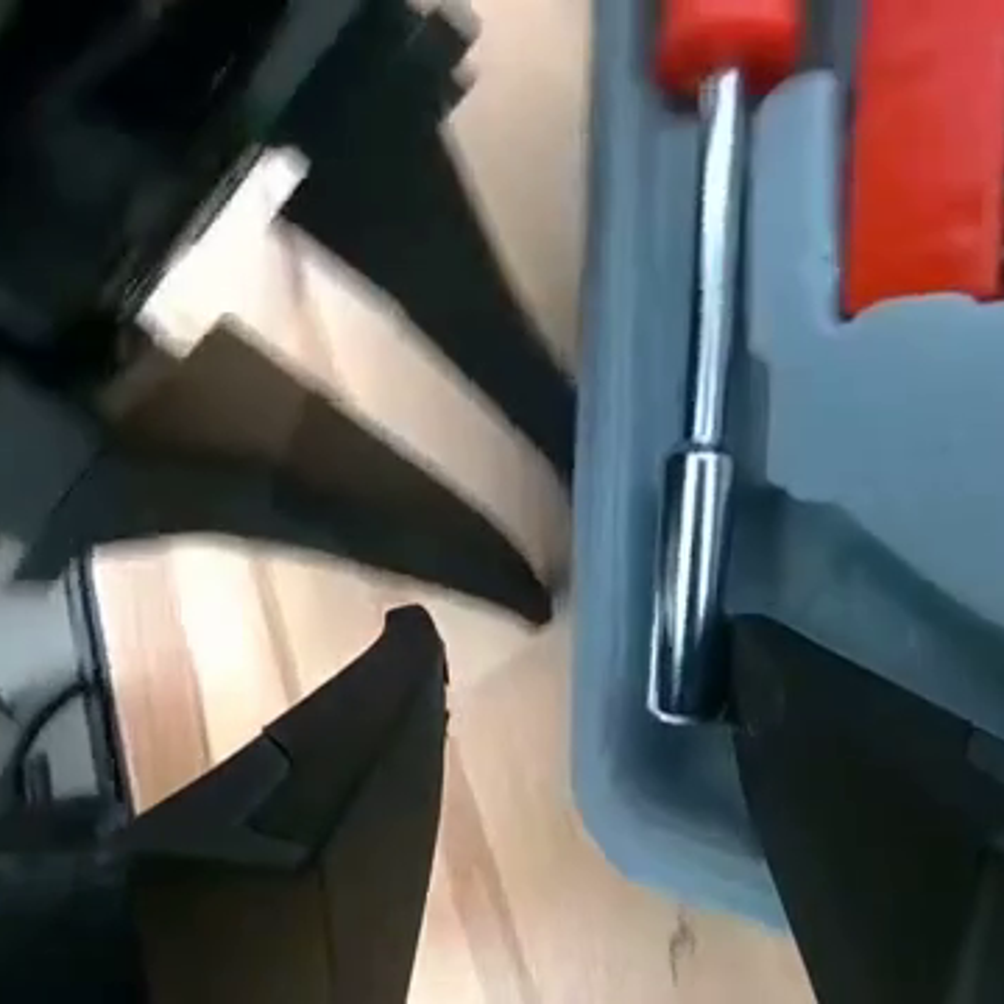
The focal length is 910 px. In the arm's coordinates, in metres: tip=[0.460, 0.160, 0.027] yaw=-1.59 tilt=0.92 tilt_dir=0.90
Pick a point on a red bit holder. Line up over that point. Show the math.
Red bit holder: pixel (927, 213)
Going straight down, the gripper lands at: (610, 658)
Error right in the picture: about 0.038 m
Error up in the picture: about 0.047 m
Picture right, in the arm's axes = (cos(yaw), sin(yaw)) = (cos(-1.59), sin(-1.59)) = (-0.019, -1.000)
Picture up, in the arm's axes = (-sin(yaw), cos(yaw)) = (1.000, -0.019)
Move = error right * picture right + error up * picture up = 0.038 * (-0.019, -1.000) + 0.047 * (1.000, -0.019) = (0.046, -0.039) m
Target = tip + move = (0.460, 0.160) + (0.046, -0.039) = (0.506, 0.121) m
Distance to move = sqrt(0.046^2 + (-0.039)^2) = 0.060 m
Already lined up (within 0.02 m)? 0.060 >= 0.02, so no
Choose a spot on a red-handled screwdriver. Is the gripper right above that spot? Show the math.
Red-handled screwdriver: pixel (723, 46)
Going straight down, the gripper lands at: (610, 658)
Error right in the picture: about 0.019 m
Error up in the picture: about 0.072 m
Picture right, in the arm's axes = (cos(yaw), sin(yaw)) = (cos(-1.59), sin(-1.59)) = (-0.019, -1.000)
Picture up, in the arm's axes = (-sin(yaw), cos(yaw)) = (1.000, -0.019)
Move = error right * picture right + error up * picture up = 0.019 * (-0.019, -1.000) + 0.072 * (1.000, -0.019) = (0.072, -0.020) m
Target = tip + move = (0.460, 0.160) + (0.072, -0.020) = (0.532, 0.140) m
Distance to move = sqrt(0.072^2 + (-0.020)^2) = 0.075 m
Lined up (within 0.02 m)? 0.075 >= 0.02, so no
